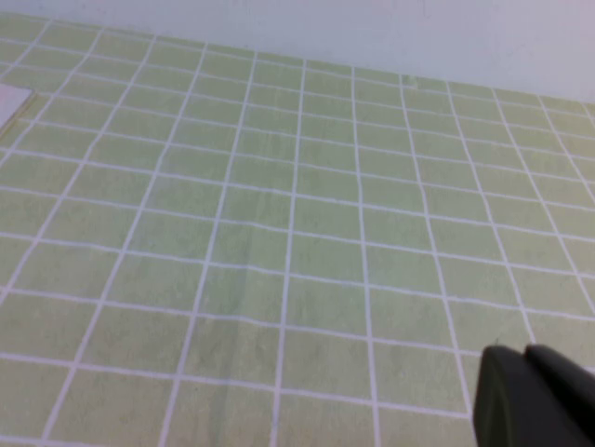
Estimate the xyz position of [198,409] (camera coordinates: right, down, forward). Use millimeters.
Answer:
(-44, 79, 260)

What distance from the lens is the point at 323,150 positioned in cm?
44.6

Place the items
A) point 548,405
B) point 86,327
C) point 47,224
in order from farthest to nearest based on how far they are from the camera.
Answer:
1. point 47,224
2. point 86,327
3. point 548,405

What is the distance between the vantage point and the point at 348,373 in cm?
28.7

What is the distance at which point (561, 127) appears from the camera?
1.775ft

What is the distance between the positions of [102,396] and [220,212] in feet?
0.484

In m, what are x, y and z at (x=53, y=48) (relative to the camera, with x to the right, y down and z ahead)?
(-0.212, -0.168, 0.498)

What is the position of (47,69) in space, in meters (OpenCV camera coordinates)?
(-0.205, -0.141, 0.471)

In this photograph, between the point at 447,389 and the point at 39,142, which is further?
the point at 39,142

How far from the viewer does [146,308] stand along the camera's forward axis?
0.980 ft

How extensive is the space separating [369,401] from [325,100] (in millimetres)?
312

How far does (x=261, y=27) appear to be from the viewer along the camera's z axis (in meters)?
0.545

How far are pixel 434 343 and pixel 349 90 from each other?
29.6 cm

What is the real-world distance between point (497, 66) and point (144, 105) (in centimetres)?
35.3

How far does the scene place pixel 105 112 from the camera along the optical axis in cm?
43.7

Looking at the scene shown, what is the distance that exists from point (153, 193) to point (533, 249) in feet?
0.861

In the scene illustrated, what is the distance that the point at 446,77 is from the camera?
22.73 inches

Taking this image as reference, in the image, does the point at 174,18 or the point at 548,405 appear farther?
the point at 174,18

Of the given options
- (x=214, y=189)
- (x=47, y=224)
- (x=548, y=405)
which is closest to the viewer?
(x=548, y=405)

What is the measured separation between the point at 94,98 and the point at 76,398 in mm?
275

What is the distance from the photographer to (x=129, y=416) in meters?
0.252

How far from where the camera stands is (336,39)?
552 millimetres

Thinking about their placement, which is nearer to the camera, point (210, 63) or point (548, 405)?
point (548, 405)
